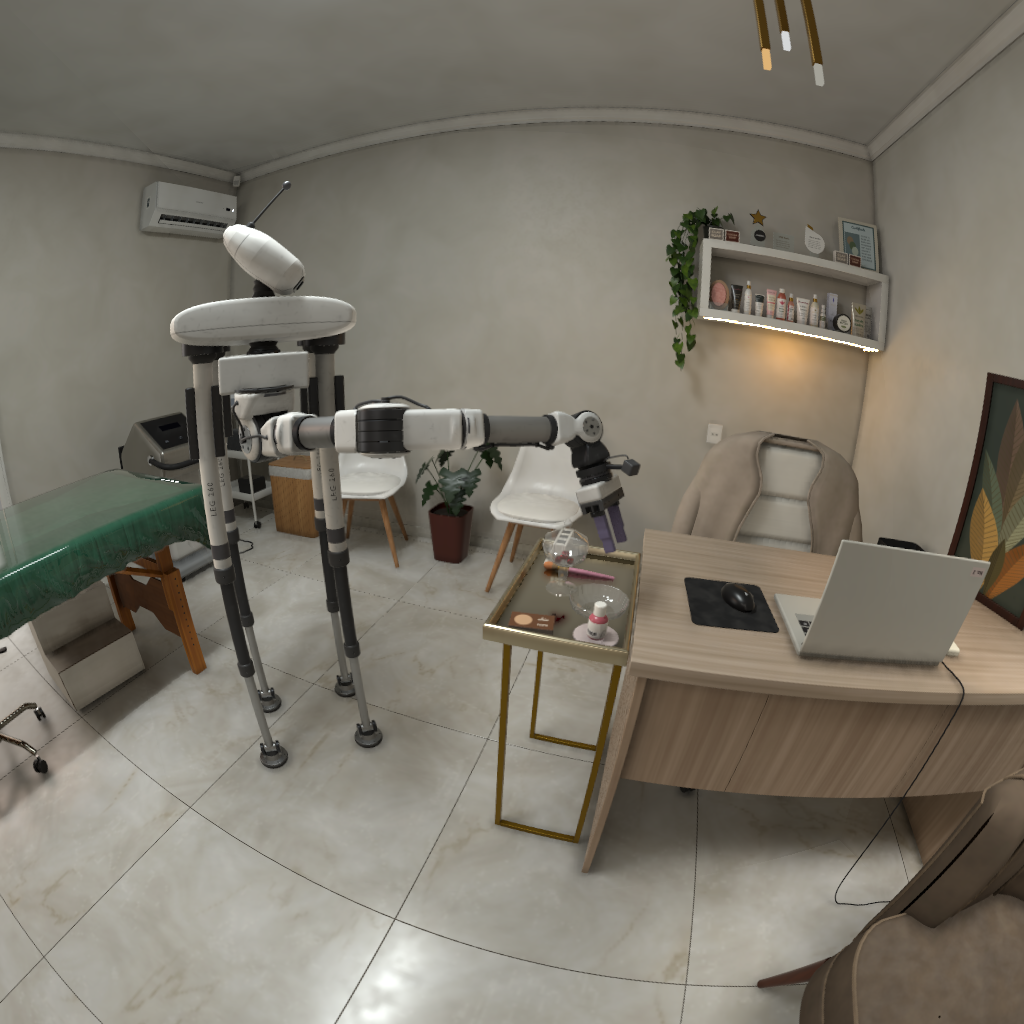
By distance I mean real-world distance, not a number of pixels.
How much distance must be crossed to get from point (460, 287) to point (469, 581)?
1.658 m

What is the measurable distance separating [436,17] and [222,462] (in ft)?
6.164

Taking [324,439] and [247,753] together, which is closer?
[324,439]

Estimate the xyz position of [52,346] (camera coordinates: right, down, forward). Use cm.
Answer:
(-258.2, -93.0, 173.4)

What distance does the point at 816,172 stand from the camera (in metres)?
1.771

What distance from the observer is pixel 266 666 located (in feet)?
5.788

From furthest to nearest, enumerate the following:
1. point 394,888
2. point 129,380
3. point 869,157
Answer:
point 129,380
point 869,157
point 394,888

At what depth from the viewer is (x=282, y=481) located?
9.591 ft

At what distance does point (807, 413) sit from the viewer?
2226 millimetres

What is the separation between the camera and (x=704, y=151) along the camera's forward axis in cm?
192.5

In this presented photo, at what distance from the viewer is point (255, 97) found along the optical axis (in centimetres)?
160.4

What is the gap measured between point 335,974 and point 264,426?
1.244m

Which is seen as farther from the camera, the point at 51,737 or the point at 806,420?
the point at 806,420

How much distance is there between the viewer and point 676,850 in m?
1.087

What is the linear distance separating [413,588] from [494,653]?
690 millimetres

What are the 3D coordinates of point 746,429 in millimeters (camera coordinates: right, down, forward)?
(1252, -441, 2359)

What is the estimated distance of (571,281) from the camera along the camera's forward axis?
2.377 m

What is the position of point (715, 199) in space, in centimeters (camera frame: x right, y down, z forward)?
(106.0, -162.8, 200.8)

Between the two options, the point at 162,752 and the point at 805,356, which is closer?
the point at 162,752

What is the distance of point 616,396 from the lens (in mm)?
2513

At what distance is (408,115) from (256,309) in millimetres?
2253

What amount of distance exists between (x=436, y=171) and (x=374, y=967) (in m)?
3.458

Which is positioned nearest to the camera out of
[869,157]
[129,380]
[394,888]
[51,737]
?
[394,888]
